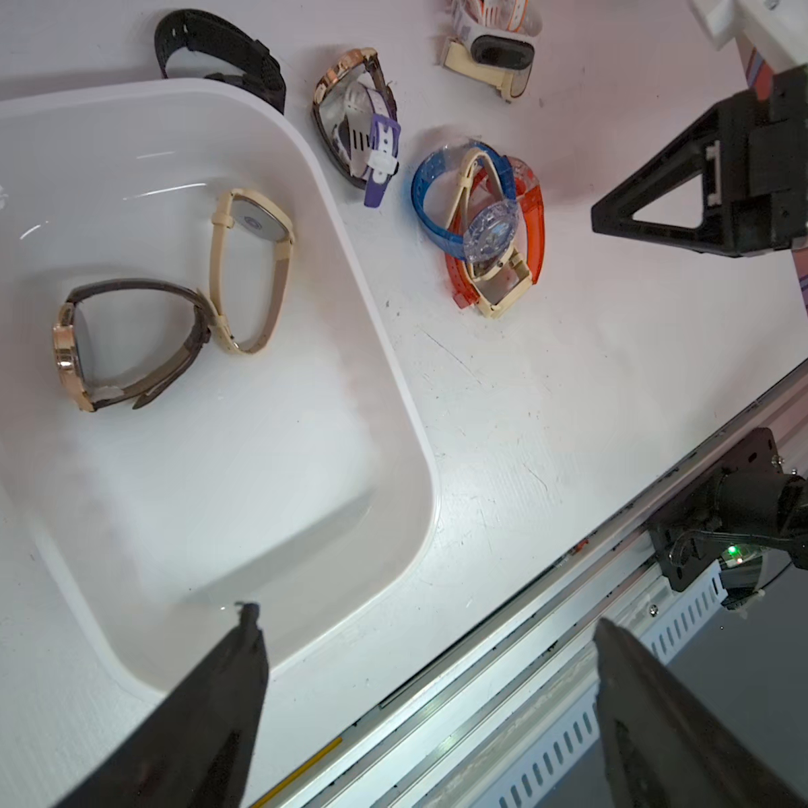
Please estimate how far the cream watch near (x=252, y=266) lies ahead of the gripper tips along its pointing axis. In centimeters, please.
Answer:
21.0 cm ahead.
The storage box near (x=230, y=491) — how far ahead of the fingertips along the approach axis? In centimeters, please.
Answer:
14.4 cm ahead.
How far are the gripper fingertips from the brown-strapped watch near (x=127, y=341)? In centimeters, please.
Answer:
My estimate: 22.5 cm.
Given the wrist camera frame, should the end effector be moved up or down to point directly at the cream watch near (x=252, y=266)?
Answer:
Up, toward the cream watch near (x=252, y=266).
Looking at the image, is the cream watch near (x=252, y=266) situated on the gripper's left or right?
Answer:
Left for the cream watch near (x=252, y=266).
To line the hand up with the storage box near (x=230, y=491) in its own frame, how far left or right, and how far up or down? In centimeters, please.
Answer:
Go 11.0 cm left and 7.1 cm down.
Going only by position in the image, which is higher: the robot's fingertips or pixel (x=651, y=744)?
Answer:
In the image, the robot's fingertips appear higher than pixel (x=651, y=744).
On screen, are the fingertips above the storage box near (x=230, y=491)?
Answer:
No.
